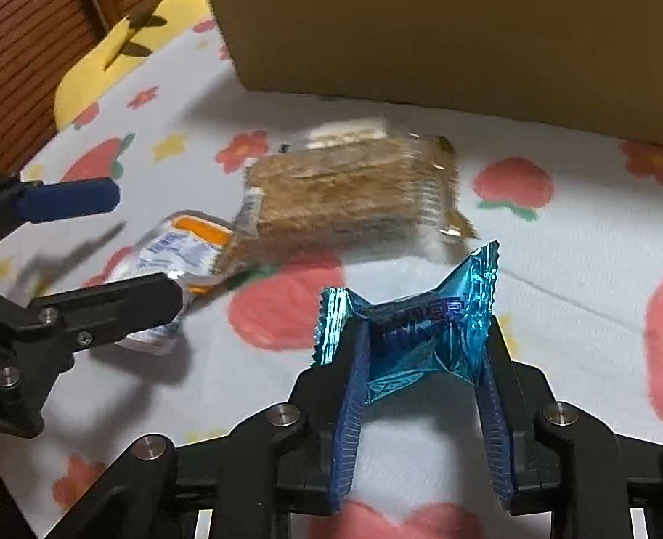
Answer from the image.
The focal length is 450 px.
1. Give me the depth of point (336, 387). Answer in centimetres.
Approx. 9.2 centimetres
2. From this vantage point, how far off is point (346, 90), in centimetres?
Approx. 24.4 centimetres
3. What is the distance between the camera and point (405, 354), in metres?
Approx. 0.113 metres
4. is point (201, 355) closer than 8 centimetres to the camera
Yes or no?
No
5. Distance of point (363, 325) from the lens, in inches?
Approx. 4.5 inches
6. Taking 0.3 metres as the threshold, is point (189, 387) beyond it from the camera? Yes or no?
No
